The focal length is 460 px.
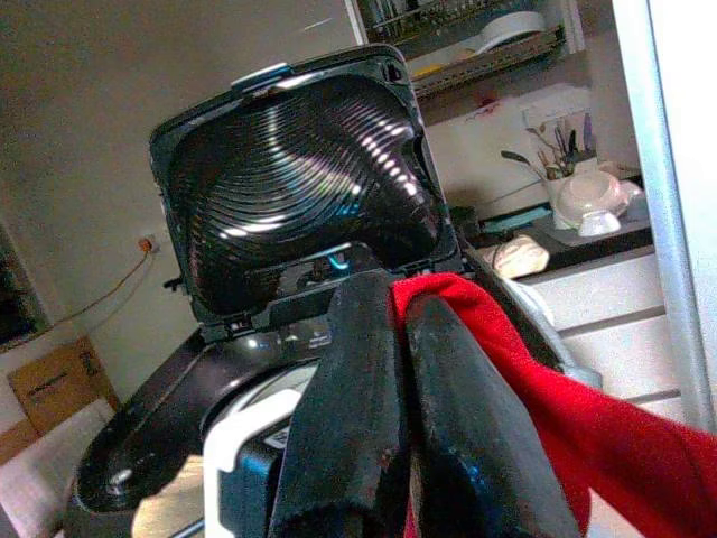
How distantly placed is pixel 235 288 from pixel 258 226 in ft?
0.405

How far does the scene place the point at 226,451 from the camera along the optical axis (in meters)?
0.140

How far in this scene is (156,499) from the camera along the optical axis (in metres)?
0.450

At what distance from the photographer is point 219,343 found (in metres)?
0.845

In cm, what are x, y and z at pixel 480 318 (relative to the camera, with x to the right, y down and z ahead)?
(2.7, 1.2, 10.3)

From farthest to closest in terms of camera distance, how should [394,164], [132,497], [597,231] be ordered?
[597,231] → [394,164] → [132,497]

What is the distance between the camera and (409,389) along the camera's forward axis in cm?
7.5

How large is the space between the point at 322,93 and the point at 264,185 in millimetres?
175

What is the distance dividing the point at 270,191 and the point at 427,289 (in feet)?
2.275

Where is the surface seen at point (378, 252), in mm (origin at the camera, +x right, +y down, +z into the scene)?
(32, -18, 760)

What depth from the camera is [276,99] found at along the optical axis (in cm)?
72.7

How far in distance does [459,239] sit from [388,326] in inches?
28.97

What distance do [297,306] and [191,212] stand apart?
246 millimetres

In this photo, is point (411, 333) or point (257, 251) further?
point (257, 251)

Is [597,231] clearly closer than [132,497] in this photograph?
No

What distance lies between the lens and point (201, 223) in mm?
783

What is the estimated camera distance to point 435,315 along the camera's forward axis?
0.264 ft

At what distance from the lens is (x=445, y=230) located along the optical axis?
0.731 meters

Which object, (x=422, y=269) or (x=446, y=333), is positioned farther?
(x=422, y=269)

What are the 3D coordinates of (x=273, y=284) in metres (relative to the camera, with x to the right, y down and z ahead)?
(-0.151, 0.036, 0.809)

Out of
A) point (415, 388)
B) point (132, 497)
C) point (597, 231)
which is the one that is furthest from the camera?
point (597, 231)

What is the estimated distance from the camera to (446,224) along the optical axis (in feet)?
2.400
